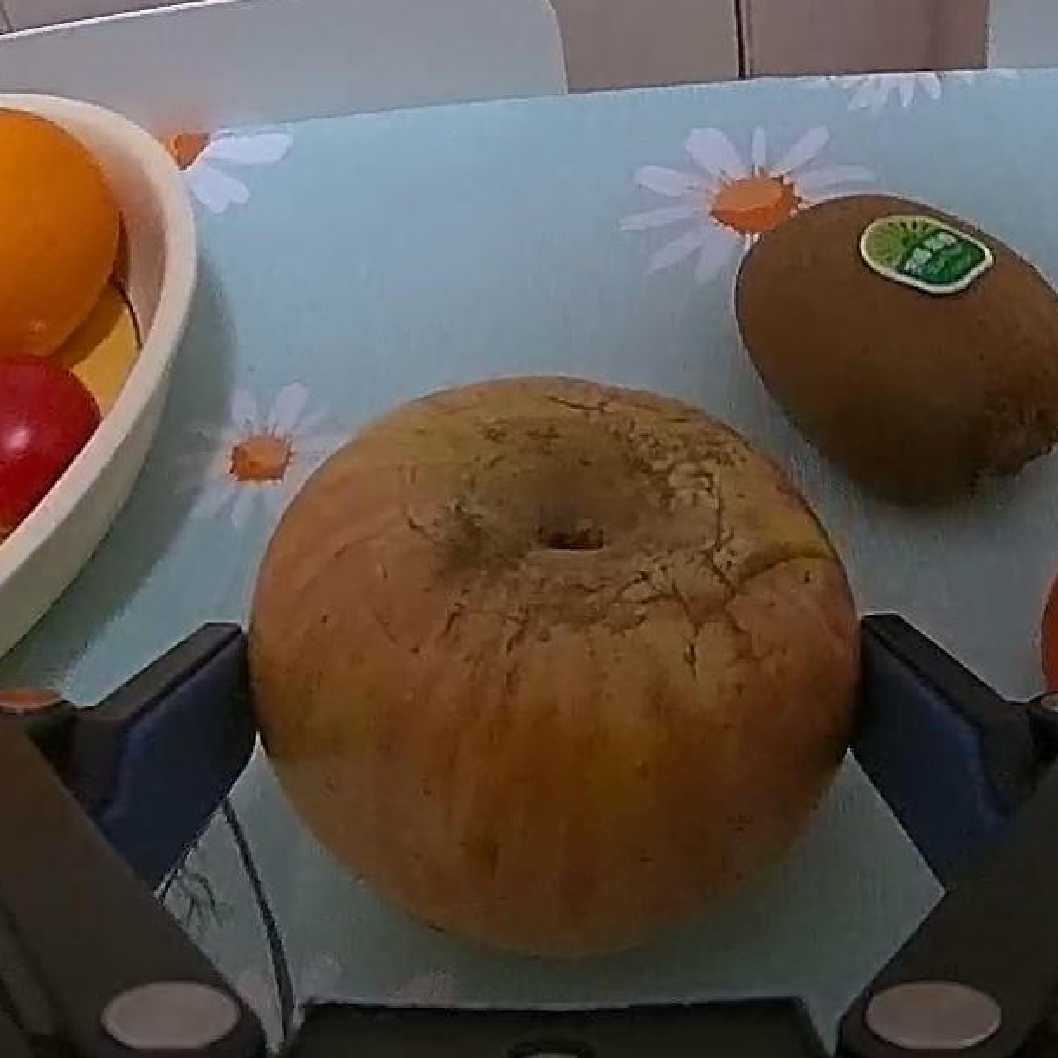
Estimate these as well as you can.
Operator: Would the kiwi be in the half of this photo touching the neighbouring image if the neighbour went on the right?
Robot: Yes
Operator: Splitting the image down the middle, would the left piece hold less or more of the kiwi than the right piece?
Robot: Less
